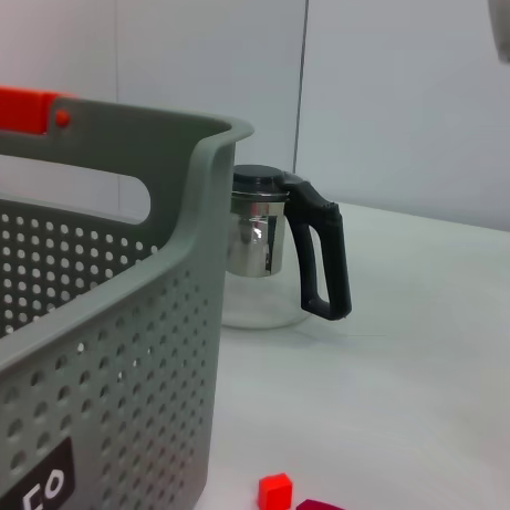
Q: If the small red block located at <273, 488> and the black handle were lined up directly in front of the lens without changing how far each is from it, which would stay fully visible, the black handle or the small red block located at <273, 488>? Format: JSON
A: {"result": "the small red block"}
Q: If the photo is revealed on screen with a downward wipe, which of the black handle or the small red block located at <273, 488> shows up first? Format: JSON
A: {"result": "the black handle"}
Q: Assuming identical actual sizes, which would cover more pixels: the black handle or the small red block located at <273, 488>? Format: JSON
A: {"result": "the small red block"}
